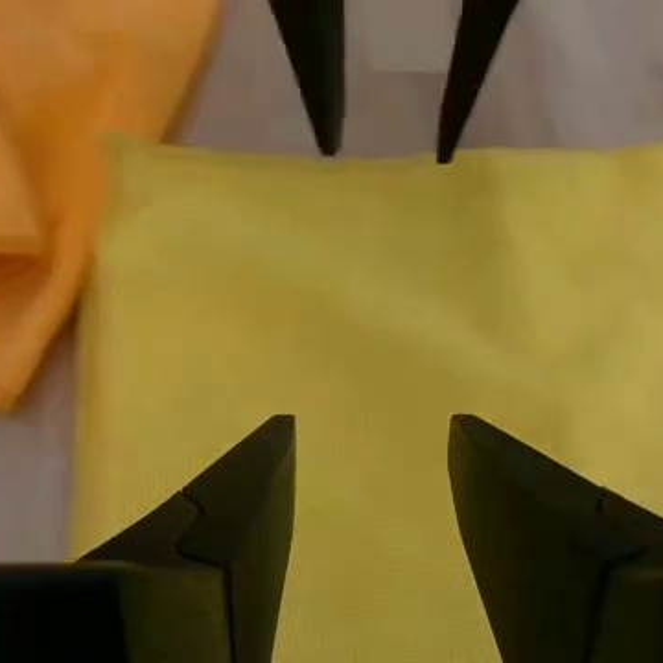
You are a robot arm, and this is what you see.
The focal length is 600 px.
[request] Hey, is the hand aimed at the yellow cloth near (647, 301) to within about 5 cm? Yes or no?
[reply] no
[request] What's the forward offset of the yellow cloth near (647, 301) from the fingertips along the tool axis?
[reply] 115 mm
